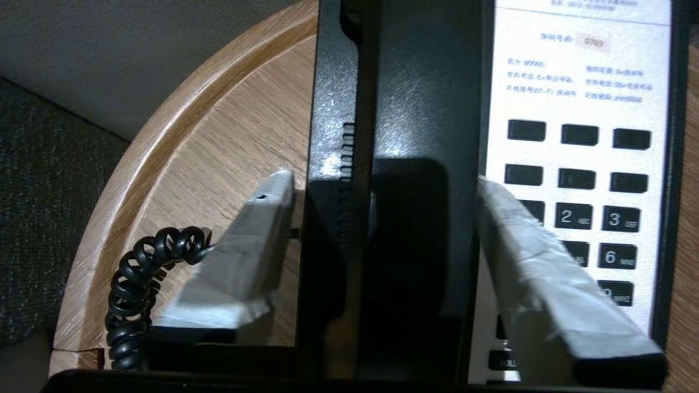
### Need depth of point column 297, row 125 from the camera.
18.6 centimetres or so.

### From where the camera stands, is point column 181, row 34 or point column 689, row 270 closer?
The closer one is point column 689, row 270.

### When you look at this photo, can you tell me which of the two, point column 116, row 115 or point column 554, row 59, is positioned farther away from the camera that took it?
Probably point column 116, row 115.

